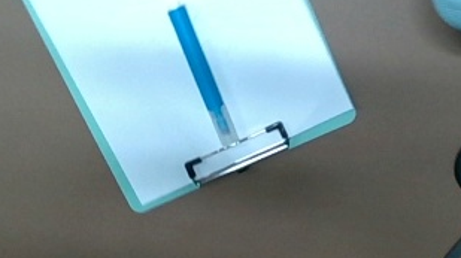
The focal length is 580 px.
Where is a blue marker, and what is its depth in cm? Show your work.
Position in the image: (200, 69)
Endpoints: (175, 7), (231, 144)
Size in the image = sqrt((231 - 175)^2 + (144 - 7)^2) = 148 px
True size ≈ 13.0 cm
Distance from the camera = focal length * true size / size in the image = 580 * 13.0 / 148 = 50.9 cm
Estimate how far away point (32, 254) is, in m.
0.555
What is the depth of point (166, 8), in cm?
49.7
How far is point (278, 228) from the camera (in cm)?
53.6
